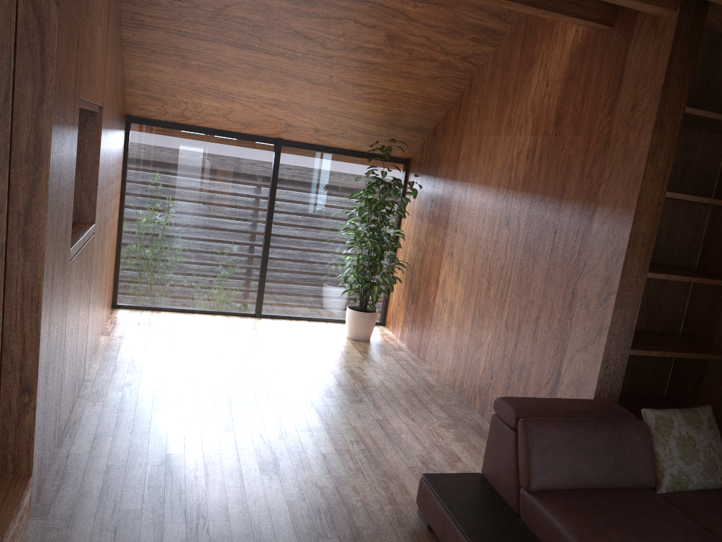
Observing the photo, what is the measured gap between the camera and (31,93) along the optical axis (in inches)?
80.2

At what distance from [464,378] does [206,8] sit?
2.89 metres

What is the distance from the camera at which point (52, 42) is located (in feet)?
6.64

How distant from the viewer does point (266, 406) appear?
12.0 ft

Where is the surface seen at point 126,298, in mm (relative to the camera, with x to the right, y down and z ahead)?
(-2025, 195, 5173)

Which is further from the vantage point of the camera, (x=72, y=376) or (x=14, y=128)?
(x=72, y=376)

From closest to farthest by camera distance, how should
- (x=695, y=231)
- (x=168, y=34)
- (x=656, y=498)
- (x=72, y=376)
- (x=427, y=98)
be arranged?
(x=656, y=498)
(x=72, y=376)
(x=695, y=231)
(x=168, y=34)
(x=427, y=98)

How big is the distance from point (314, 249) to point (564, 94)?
2.74 m

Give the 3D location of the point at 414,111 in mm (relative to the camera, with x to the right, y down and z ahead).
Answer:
(343, -1278, 4915)

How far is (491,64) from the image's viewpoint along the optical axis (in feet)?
14.0

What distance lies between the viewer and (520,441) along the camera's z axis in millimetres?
2523

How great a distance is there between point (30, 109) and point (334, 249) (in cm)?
365

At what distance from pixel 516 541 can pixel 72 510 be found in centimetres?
169

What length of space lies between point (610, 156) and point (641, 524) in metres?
1.65

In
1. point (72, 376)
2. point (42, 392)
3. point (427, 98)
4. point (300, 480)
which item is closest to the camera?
point (42, 392)

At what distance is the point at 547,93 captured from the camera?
3584 mm

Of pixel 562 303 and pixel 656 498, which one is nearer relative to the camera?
pixel 656 498

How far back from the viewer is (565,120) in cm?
340

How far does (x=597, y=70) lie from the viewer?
3166 millimetres

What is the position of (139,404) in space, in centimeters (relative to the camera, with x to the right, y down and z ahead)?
(-127, 71, 342)

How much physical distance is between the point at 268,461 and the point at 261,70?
2.73 metres

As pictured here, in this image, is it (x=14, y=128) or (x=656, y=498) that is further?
(x=656, y=498)

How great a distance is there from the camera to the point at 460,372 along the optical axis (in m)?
4.31
